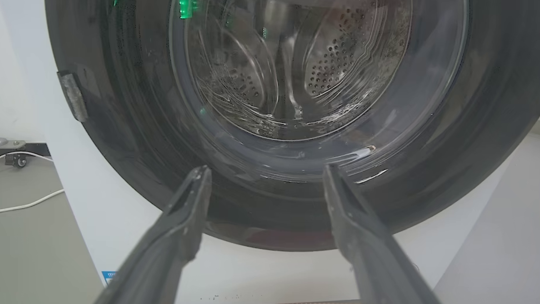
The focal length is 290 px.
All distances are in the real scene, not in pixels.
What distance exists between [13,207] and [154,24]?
2.704 ft

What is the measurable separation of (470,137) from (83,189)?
478 millimetres

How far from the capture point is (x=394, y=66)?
36.9 centimetres

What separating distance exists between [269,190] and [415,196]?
0.606 feet

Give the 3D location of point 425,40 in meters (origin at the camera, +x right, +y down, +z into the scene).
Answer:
(0.182, -0.130, 0.333)

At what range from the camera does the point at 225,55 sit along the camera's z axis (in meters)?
0.339

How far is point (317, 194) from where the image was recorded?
369mm

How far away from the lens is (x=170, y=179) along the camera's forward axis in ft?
1.085

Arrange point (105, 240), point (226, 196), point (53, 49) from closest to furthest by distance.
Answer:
point (53, 49) → point (226, 196) → point (105, 240)

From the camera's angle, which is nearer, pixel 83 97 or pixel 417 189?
pixel 83 97

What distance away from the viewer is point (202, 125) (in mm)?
350

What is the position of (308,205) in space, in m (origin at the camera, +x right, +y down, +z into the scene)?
(0.049, 0.070, 0.370)

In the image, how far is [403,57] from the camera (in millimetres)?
358

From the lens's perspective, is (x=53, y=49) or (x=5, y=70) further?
(x=5, y=70)

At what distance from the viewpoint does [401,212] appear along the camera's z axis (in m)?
0.368

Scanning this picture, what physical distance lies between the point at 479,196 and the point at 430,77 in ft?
0.728

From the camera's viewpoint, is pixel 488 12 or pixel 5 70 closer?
pixel 488 12

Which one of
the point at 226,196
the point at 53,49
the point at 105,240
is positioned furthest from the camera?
the point at 105,240

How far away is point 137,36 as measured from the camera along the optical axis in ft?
0.893

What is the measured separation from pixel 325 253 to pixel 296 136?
0.669 ft

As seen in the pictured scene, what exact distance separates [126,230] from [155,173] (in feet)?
0.461

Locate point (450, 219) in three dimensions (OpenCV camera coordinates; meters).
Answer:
(0.288, 0.108, 0.449)

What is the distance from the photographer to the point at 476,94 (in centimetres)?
31.0
